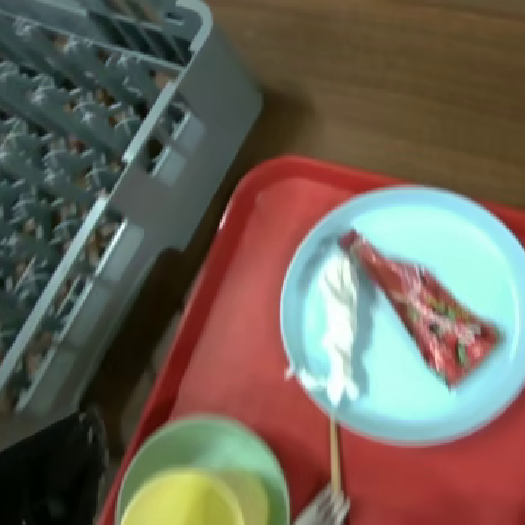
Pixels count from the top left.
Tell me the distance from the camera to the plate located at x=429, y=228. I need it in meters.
0.364
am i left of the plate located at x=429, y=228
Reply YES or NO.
YES
